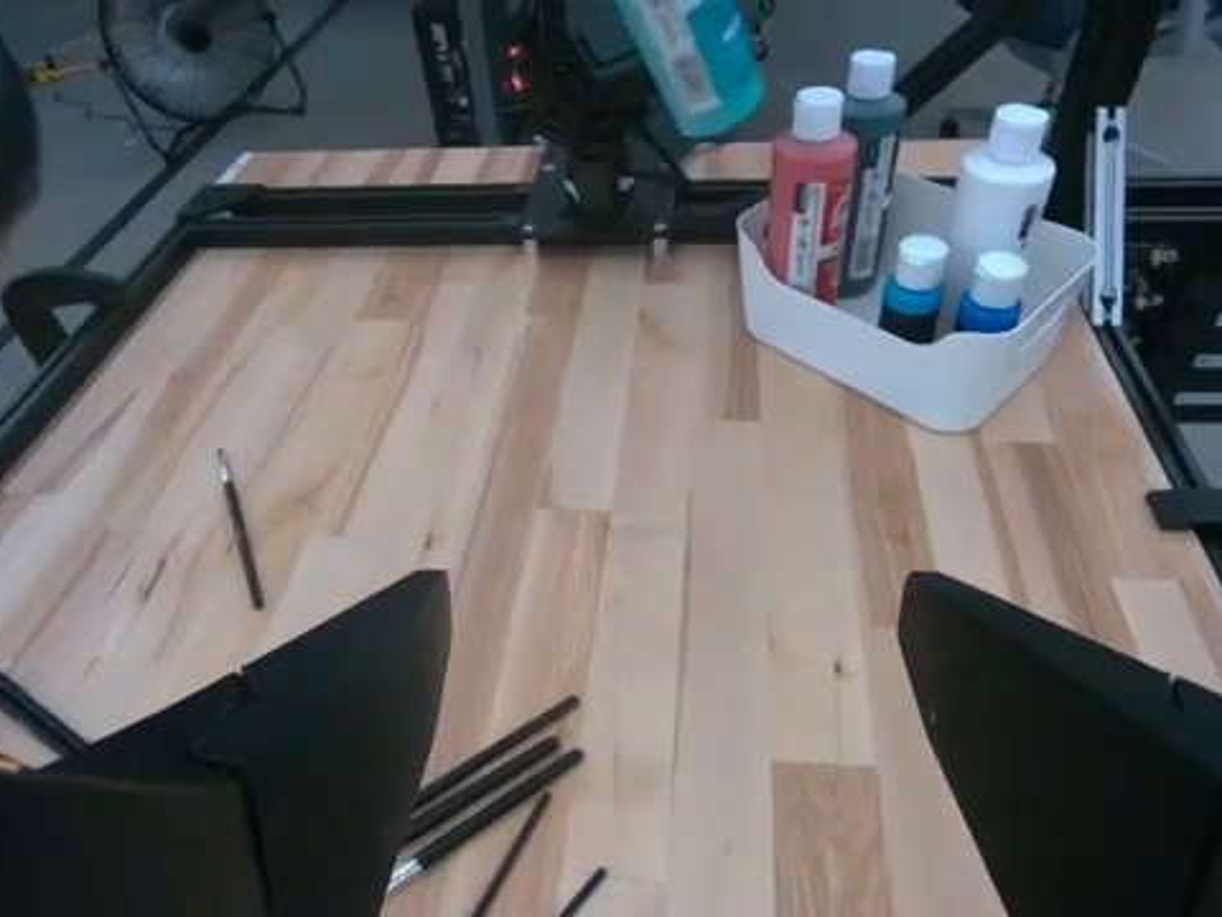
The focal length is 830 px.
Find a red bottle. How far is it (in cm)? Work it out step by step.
Position in the image: (813, 149)
Edges: (798, 288), (823, 88)
Span in the image = √((823 - 798)² + (288 - 88)²) = 202 px
Actual span ≈ 11.8 cm
Depth = focal length × actual span / span in the image = 830 × 11.8 / 202 = 48.5 cm
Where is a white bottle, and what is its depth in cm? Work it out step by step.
Position in the image: (1006, 177)
Edges: (954, 212), (1030, 229)
Span in the image = √((1030 - 954)² + (229 - 212)²) = 78 px
Actual span ≈ 4.2 cm
Depth = focal length × actual span / span in the image = 830 × 4.2 / 78 = 44.7 cm
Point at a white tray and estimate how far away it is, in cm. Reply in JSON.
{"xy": [945, 383], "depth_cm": 48.1}
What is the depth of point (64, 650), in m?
0.436
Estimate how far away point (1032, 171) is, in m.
0.444
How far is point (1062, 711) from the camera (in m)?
0.076
